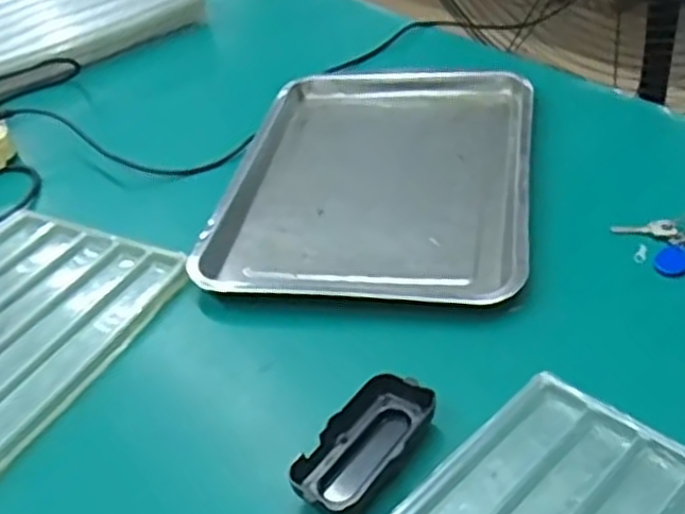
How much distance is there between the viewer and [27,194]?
846 mm

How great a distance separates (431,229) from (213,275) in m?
0.200

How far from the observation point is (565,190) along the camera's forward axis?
0.727m

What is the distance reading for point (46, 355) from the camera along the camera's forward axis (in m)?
0.644

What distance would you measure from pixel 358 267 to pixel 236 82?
1.781 ft

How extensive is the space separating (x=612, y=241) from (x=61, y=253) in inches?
19.29

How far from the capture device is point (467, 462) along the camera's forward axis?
51.4 centimetres

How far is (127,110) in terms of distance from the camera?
1.055m

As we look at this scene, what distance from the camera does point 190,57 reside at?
1109 mm

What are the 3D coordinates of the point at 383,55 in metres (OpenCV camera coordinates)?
(0.055, -0.268, 1.050)

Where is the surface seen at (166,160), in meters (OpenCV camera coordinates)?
(-0.233, -0.127, 1.059)

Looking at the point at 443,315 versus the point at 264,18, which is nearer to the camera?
the point at 443,315

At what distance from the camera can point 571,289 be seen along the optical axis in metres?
0.642

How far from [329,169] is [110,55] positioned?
0.411 meters

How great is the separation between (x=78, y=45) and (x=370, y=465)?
0.738 metres

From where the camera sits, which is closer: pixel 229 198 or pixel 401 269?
pixel 401 269

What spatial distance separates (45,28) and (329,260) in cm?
62.2

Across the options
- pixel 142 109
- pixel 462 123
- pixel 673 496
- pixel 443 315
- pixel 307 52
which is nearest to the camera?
pixel 673 496

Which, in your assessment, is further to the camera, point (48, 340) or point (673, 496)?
point (48, 340)

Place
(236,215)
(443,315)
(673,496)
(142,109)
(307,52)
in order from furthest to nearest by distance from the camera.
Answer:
(307,52) > (142,109) > (236,215) > (443,315) > (673,496)

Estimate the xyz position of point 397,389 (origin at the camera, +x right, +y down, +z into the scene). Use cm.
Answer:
(3.8, 9.1, 54.3)

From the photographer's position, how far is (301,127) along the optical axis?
2.873 feet

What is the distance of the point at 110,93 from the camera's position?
1.046 metres
